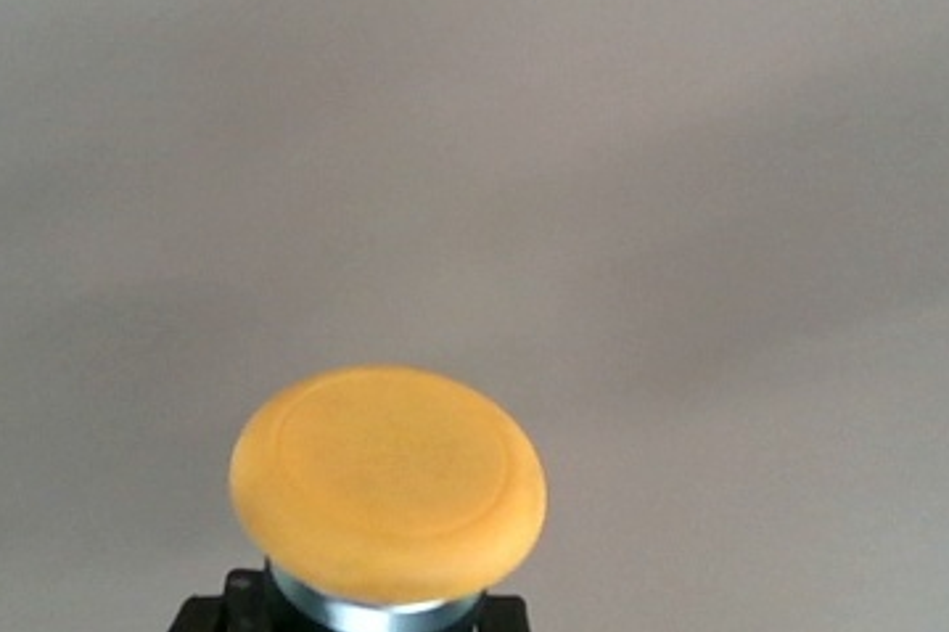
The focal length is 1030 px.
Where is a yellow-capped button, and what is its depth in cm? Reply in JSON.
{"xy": [384, 479], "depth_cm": 12.3}
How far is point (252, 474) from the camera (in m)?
0.12
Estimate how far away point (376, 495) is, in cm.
12.1
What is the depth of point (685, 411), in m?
0.27
